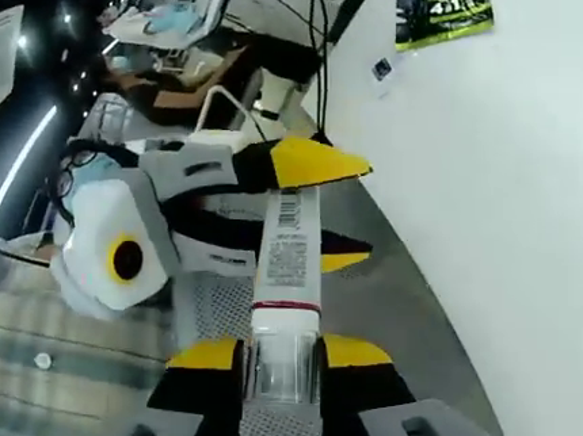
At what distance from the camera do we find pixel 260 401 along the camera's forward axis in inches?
3.51

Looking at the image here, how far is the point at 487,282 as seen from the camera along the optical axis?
162 millimetres

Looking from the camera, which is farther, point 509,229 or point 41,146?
point 41,146

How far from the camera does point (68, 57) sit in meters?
2.947

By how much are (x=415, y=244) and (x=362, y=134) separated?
0.129 metres

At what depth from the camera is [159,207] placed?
6.54 inches

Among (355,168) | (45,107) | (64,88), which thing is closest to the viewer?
(355,168)

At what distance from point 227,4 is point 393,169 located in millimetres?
273

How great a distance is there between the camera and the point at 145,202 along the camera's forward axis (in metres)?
0.153

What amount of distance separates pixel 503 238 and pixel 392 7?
11.00 inches

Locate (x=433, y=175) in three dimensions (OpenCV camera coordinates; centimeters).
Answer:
(11.6, -3.4, 21.3)

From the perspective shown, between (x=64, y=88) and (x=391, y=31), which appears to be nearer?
(x=391, y=31)

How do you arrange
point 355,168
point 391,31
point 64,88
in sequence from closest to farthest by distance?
point 355,168, point 391,31, point 64,88

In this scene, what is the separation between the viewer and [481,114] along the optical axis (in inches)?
6.92

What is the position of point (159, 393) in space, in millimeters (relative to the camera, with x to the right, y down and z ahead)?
(-36, 49, 63)

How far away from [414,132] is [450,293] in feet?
0.460

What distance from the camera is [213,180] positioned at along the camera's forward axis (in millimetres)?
153

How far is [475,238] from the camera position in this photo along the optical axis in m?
0.176

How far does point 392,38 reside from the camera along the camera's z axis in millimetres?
255

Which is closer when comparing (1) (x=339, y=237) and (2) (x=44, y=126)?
(1) (x=339, y=237)

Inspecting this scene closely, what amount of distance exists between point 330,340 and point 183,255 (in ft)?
0.409

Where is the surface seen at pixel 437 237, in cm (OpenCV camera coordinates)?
(11.4, 1.6, 20.4)

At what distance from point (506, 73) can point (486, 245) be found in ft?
0.443
